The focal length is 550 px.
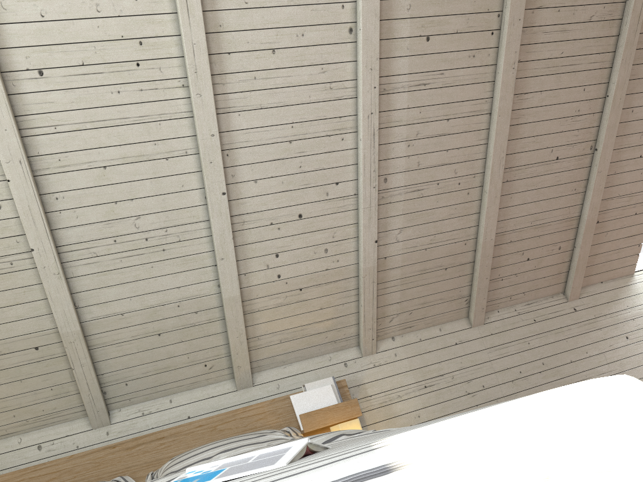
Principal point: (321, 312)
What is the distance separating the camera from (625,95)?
2422mm

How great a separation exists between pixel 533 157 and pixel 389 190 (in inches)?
28.0

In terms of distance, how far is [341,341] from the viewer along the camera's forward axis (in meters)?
2.55

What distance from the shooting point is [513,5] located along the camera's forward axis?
204 cm

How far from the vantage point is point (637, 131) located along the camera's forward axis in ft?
8.53

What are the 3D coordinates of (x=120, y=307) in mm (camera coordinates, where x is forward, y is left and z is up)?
(2074, 754, 21)

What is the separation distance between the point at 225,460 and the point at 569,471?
1.72ft

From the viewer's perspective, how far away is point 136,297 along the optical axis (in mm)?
2081

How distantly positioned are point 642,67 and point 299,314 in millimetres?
1863

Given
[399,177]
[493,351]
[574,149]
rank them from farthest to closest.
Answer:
[493,351], [574,149], [399,177]

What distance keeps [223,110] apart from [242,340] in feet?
2.97

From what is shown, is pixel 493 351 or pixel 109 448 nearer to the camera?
pixel 109 448

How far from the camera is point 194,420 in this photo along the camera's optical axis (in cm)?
233

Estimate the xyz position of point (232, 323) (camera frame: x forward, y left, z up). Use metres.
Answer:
(2.24, 0.36, -0.04)

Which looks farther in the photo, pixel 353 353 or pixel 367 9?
pixel 353 353

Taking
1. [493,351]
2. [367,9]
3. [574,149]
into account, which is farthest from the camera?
[493,351]

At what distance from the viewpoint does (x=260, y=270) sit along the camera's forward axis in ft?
7.27

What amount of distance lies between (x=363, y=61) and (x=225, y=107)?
51cm

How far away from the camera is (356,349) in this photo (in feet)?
8.49

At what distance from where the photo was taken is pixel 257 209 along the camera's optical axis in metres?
2.09

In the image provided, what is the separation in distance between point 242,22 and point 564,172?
1615 millimetres

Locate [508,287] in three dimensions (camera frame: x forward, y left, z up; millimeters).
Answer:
(2776, -942, 129)
